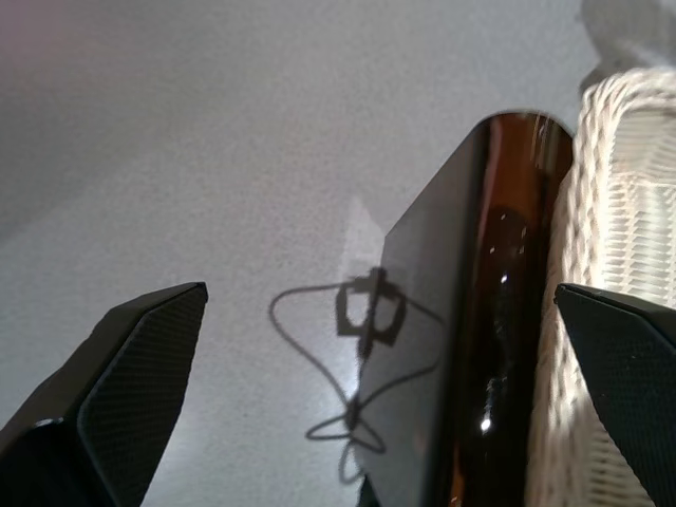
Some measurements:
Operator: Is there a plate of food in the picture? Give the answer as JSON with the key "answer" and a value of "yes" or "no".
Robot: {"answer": "no"}
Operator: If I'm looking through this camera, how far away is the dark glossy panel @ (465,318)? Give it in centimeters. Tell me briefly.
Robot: Roughly 25.0 centimetres.
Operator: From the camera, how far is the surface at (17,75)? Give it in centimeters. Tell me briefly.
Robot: 70.1 centimetres or so.
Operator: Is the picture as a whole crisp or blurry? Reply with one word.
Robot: Blurry
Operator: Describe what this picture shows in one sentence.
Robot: Two black gripper fingers reach over a speckled grey surface where a glossy dark brown object stands against a cream woven basket, with a looping, bow-like shadow cast nearby.
